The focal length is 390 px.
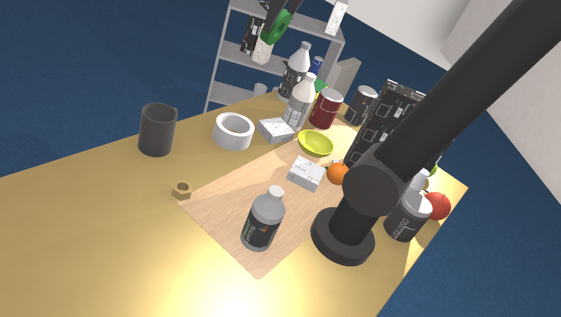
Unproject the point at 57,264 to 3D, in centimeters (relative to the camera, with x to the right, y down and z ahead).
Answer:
(-36.0, 17.1, 63.4)

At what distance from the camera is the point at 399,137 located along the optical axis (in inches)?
26.29

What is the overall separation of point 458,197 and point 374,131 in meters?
0.383

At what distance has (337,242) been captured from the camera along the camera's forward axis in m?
0.816

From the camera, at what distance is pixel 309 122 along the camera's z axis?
1208 mm

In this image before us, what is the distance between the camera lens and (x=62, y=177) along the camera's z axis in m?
0.767

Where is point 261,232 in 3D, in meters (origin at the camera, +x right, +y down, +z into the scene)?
(-0.035, 0.139, 0.738)

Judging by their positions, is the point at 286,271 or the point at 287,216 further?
the point at 287,216

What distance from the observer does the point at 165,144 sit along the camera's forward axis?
2.884ft

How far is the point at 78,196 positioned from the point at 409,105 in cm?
74.1

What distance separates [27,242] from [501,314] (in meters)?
2.285

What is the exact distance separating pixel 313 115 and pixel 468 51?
0.638 m

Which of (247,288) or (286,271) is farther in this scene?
(286,271)

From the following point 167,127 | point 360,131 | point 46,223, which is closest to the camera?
point 46,223

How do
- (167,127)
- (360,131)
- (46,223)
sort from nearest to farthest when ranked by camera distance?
(46,223) → (167,127) → (360,131)

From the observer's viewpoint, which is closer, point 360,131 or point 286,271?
point 286,271

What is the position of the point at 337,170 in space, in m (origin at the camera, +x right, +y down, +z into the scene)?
(0.142, 0.031, 0.985)

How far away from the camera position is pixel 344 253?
2.620 feet

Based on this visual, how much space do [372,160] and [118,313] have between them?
49.0cm

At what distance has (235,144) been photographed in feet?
3.227

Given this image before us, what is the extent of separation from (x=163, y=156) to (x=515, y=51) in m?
0.705

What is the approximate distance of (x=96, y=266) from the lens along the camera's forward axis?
65.2cm

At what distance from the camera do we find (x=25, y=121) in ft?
6.853
